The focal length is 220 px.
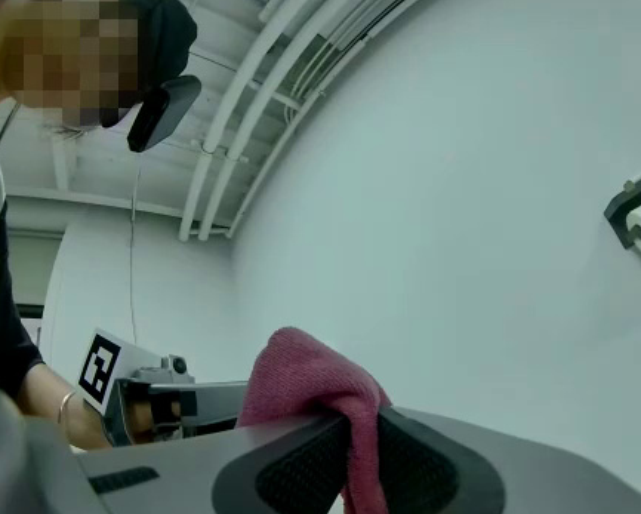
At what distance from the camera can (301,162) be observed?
140.6 centimetres

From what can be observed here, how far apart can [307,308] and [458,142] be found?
36.57 inches

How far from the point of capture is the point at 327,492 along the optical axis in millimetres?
67

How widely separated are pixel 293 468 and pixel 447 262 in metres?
0.634

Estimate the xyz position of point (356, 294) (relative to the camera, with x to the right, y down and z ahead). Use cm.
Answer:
(13.4, 14.0, 83.7)

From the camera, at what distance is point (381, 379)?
667 millimetres

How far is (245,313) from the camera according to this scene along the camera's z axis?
1786mm

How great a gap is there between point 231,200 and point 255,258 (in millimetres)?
902

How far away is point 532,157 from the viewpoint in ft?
1.358

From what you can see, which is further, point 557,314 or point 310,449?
point 557,314

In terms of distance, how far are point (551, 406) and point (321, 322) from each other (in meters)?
0.875

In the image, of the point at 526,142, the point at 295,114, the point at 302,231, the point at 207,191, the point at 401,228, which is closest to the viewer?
the point at 526,142

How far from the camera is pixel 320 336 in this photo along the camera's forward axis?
3.179ft

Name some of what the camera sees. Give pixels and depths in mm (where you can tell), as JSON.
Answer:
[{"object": "crumpled magenta terry cloth", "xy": [326, 385], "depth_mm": 90}, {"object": "black toilet-roll holder", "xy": [618, 217]}]

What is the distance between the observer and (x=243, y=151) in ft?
6.319

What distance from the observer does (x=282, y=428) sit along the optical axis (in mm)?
74

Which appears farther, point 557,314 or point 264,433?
point 557,314

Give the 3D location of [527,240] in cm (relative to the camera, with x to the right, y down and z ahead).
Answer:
(48.9, -6.0, 40.3)
